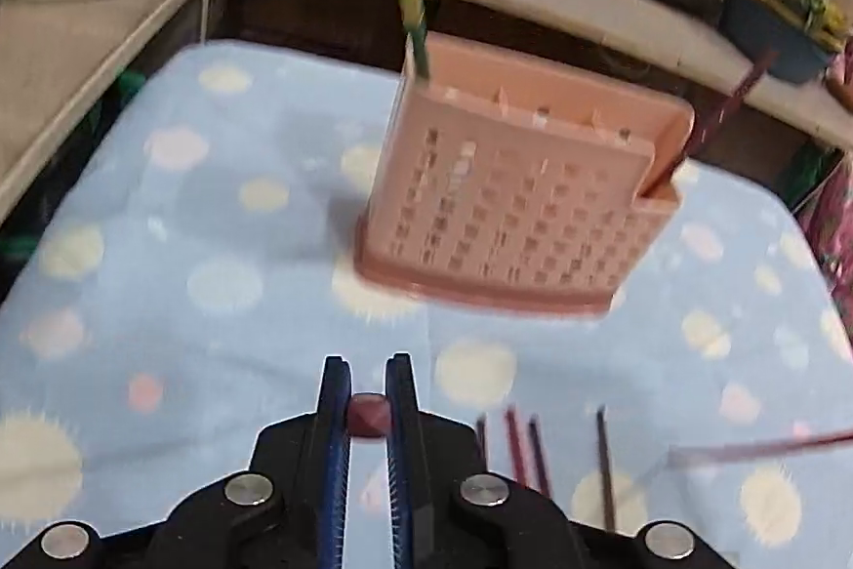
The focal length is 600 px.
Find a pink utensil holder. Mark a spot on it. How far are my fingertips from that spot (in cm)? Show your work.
Where the fingertips would meet: pixel (366, 373), depth ≈ 13.1 cm
Pink utensil holder: pixel (513, 167), depth ≈ 30.8 cm
Ahead = object depth - fingertip depth = 30.8 - 13.1 = 17.7 cm
Right of the fingertips ≈ 7.7 cm
Down from the fingertips ≈ -6.1 cm
Distance = sqrt(ahead^2 + right^2 + down^2) = sqrt(17.7^2 + 7.7^2 + (-6.1)^2) = 20.2 cm
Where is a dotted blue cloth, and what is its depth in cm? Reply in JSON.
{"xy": [178, 312], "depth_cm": 33.3}
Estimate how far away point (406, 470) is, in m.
0.082
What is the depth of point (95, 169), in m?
0.399
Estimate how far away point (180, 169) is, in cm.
41.4
